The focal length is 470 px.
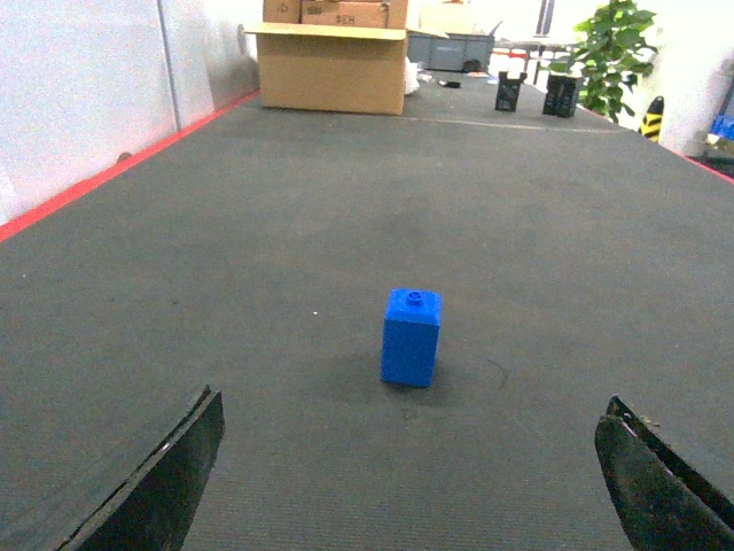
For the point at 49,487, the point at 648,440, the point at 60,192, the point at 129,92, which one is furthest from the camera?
the point at 129,92

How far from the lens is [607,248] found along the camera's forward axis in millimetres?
670

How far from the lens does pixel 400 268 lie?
0.58m

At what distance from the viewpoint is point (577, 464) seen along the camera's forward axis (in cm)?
33.6

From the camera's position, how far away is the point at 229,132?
1.18m

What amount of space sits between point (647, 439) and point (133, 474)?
0.295 feet

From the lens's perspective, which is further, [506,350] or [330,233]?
[330,233]

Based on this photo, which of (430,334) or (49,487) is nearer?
(49,487)

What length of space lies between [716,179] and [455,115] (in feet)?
2.57

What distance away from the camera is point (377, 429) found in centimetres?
35.5

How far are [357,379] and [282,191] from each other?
0.51 meters

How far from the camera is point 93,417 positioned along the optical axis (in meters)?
0.35

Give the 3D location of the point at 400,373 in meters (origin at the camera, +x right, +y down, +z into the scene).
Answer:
(0.019, 0.073, 0.393)

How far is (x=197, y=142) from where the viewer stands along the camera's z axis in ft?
3.52

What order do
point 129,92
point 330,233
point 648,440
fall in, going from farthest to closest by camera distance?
1. point 129,92
2. point 330,233
3. point 648,440

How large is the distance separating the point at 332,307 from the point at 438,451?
21.0 cm

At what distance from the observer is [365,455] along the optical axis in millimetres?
336

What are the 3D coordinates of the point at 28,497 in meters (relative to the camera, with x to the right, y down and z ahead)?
(-0.223, 0.133, 0.293)

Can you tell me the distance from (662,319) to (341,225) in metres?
0.43

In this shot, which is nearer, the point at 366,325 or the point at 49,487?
the point at 49,487

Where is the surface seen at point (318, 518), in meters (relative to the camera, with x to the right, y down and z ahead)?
(-0.038, 0.146, 0.293)

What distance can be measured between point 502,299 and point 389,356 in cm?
20.2

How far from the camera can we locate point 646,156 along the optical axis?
115.7cm
